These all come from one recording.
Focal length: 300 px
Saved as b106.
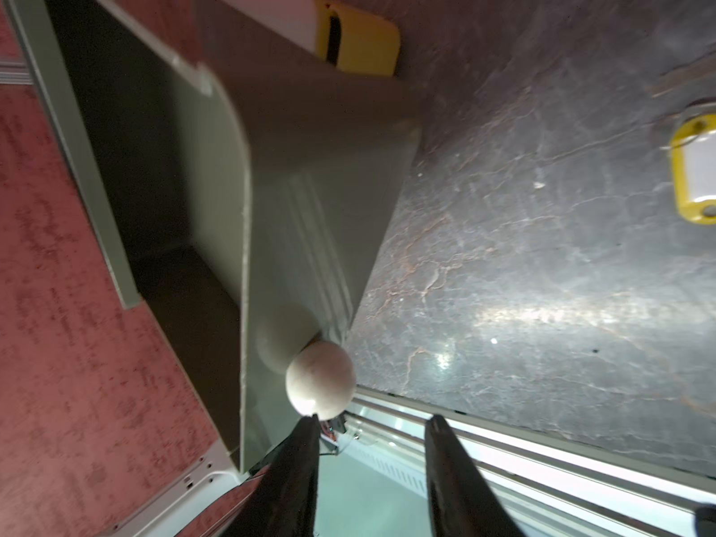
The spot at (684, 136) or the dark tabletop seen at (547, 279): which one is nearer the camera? spot at (684, 136)
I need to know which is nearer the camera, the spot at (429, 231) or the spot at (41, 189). spot at (429, 231)
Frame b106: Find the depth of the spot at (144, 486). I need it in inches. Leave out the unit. 27.0
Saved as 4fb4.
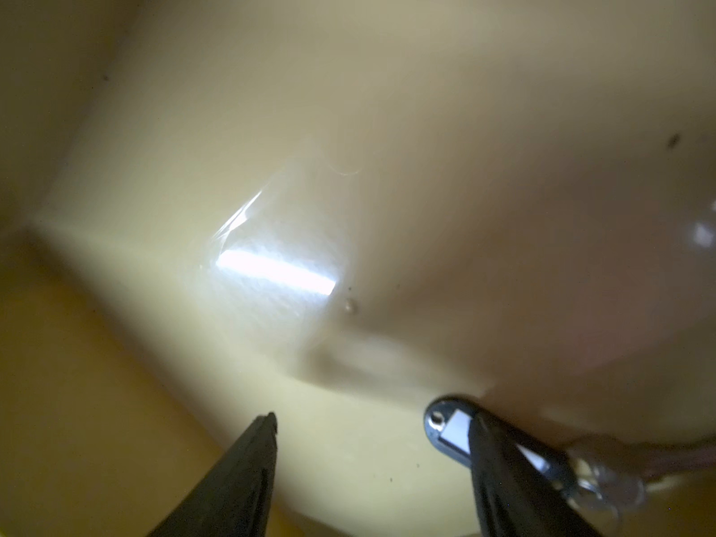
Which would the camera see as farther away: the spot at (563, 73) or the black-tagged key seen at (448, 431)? black-tagged key seen at (448, 431)
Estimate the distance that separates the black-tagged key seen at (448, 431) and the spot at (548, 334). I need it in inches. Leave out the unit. 1.7
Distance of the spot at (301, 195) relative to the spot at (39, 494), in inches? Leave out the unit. 4.6
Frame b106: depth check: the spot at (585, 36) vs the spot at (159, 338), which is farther spot at (159, 338)
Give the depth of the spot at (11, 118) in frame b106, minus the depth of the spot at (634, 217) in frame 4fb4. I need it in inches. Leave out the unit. 21.8
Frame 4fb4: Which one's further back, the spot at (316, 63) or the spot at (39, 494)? spot at (39, 494)
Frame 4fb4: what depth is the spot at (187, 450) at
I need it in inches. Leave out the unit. 5.1
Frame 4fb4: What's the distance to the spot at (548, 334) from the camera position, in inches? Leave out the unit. 3.3
